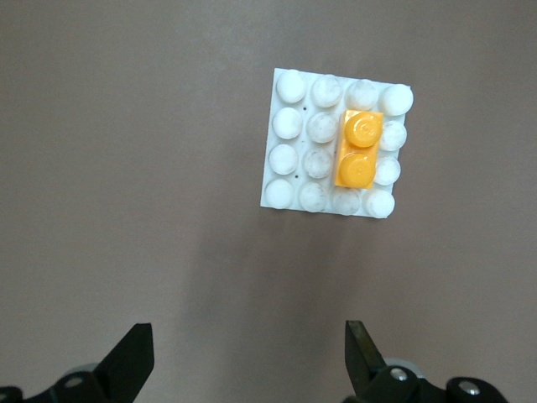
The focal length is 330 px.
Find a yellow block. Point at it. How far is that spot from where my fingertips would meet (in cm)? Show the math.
Where the fingertips would meet: at (250, 328), depth ≈ 16.4 cm
Yellow block: at (362, 125), depth ≈ 25.0 cm
Ahead = object depth - fingertip depth = 25.0 - 16.4 = 8.6 cm
Right of the fingertips ≈ 8.1 cm
Down from the fingertips ≈ -12.4 cm
Total distance = √(ahead² + right² + down²) = √(8.6² + 8.1² + (-12.4)²) = 17.1 cm
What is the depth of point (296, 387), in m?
0.361
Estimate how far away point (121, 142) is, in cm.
30.0
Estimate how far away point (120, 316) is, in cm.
33.2
